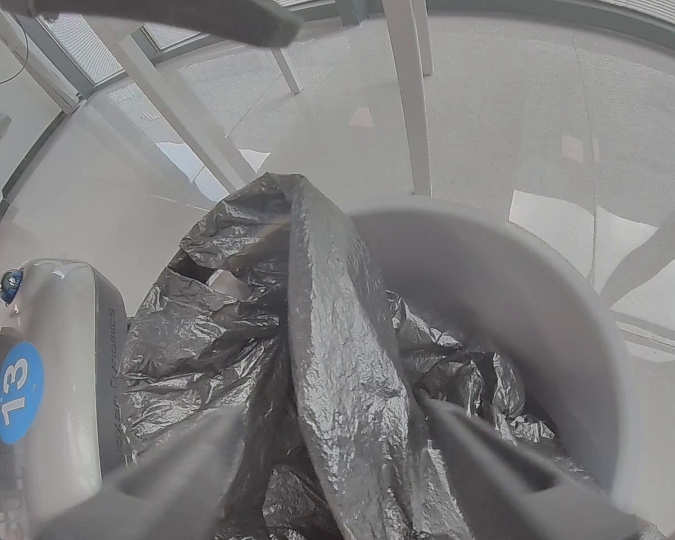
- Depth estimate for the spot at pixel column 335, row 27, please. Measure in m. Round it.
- 0.83 m
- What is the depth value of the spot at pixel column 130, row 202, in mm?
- 710 mm
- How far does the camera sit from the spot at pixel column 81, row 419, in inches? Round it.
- 7 in
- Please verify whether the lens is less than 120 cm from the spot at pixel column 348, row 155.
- yes
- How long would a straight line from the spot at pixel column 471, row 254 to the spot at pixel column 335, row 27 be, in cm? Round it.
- 108 cm
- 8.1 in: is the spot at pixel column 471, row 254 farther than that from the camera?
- no
